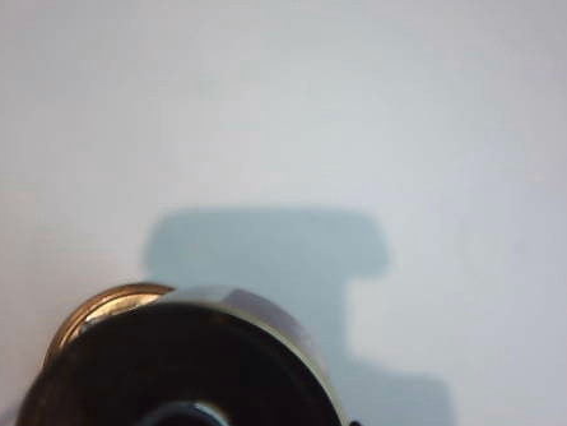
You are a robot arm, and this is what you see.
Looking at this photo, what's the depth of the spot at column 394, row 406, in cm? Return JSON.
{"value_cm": 20.3}
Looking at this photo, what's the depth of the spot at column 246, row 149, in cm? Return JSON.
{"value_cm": 22.4}
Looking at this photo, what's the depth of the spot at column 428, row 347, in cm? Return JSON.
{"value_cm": 20.9}
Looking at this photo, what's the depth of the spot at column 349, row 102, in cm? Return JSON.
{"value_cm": 23.2}
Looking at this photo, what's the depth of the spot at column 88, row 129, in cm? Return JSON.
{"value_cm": 22.2}
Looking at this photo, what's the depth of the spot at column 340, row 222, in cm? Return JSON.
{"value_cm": 21.9}
